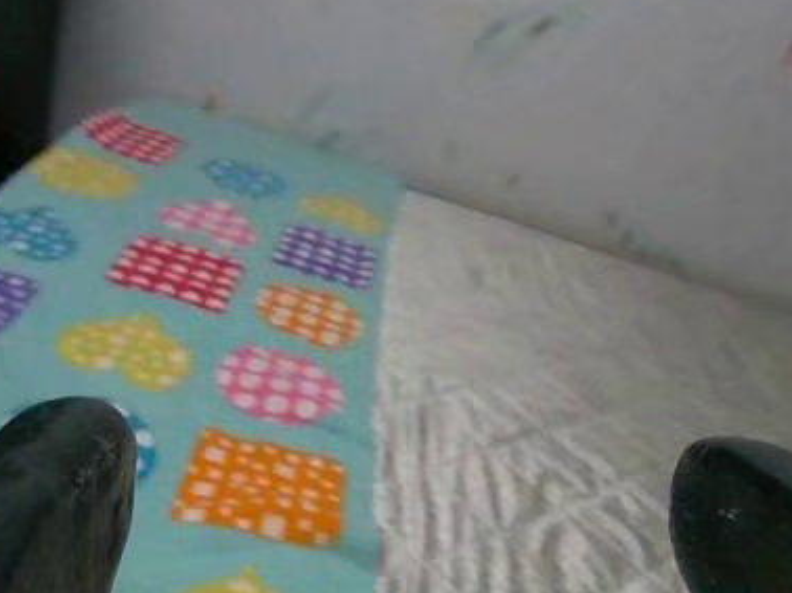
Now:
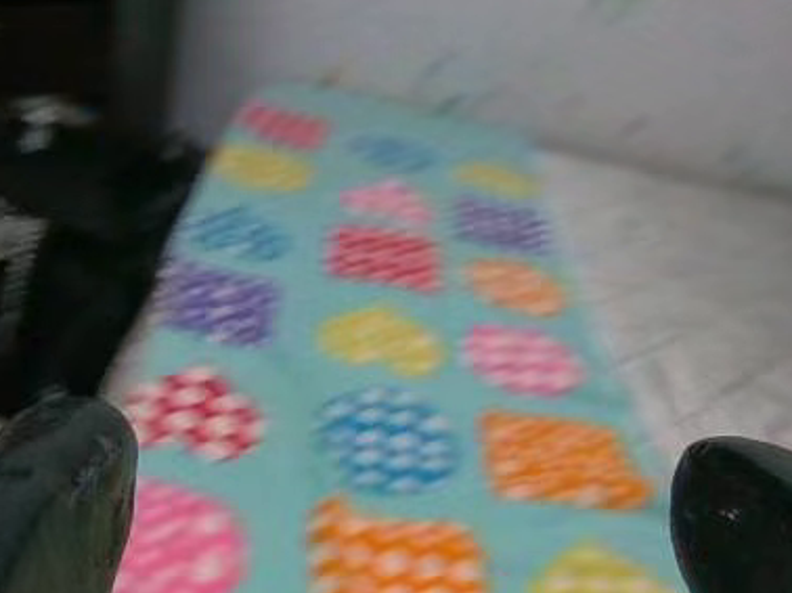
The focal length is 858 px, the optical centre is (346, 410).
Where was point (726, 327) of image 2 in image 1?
[530, 380]
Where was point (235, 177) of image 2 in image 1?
[52, 179]
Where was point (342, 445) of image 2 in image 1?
hidden
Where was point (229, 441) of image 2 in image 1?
out of view
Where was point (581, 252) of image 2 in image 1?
[405, 292]
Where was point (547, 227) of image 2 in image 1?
[376, 264]
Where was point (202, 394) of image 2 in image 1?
out of view
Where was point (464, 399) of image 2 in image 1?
[188, 417]
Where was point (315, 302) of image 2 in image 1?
[72, 306]
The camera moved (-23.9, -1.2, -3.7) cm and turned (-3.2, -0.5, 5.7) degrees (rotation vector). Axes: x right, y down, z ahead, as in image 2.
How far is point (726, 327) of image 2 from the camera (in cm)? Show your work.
Match in image 1: (530, 380)
Lens distortion: small
Without the rotation = (530, 380) rotated by (3.2, 0.5, -5.7) degrees = (532, 313)
Shift in x = 532 - 726 = -194 px
Pixels from centre = 532 - 346 = 186 px
Depth = (focal length * move right - pixels from centre * move ahead) / shift = (858 * (-23.9) - 186 * (-3.7)) / (-194) = (-20506.2 - (-688.2)) / (-194) = -19818 / (-194) = 102.2 cm
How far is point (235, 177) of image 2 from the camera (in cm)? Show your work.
Match in image 1: (52, 179)
Lens distortion: small
Without the rotation = (52, 179) rotated by (3.2, 0.5, -5.7) degrees = (32, 158)
Shift in x = 32 - 235 = -203 px
Pixels from centre = 32 - 346 = -314 px
Depth = (focal length * move right - pixels from centre * move ahead) / shift = (858 * (-23.9) - (-314) * (-3.7)) / (-203) = (-20506.2 - 1161.8) / (-203) = -21668 / (-203) = 106.7 cm
